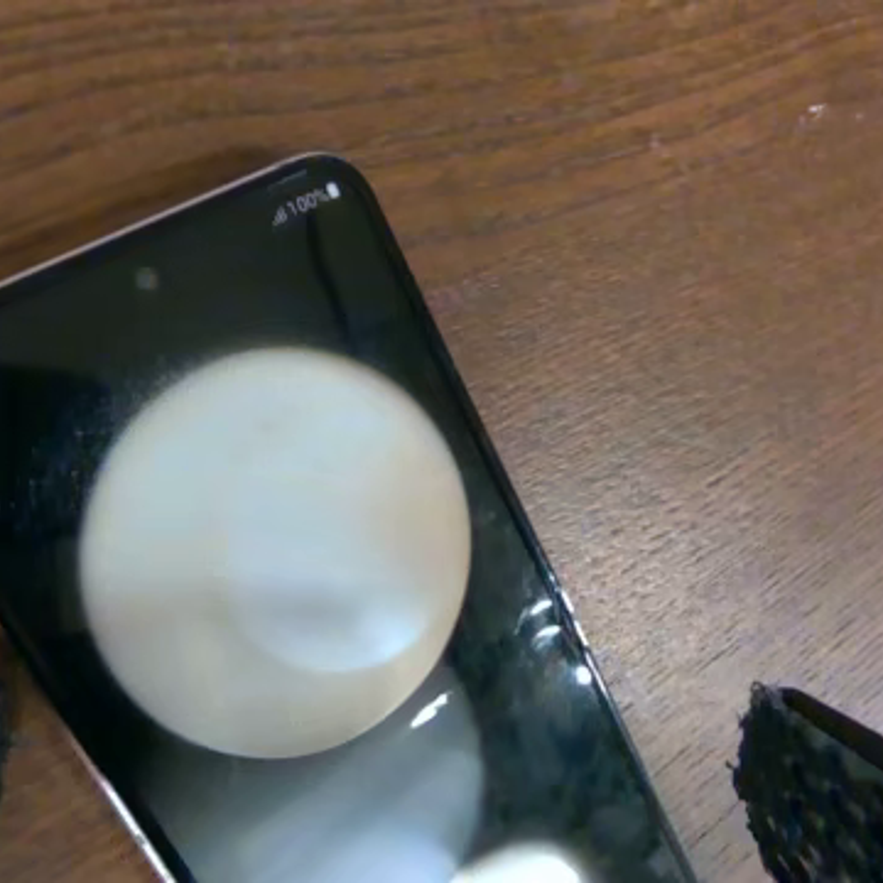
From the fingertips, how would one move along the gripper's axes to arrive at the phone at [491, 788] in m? The hand-frame displacement from the fingertips to the phone is 0.017 m to the right, 0.029 m down and 0.016 m forward.
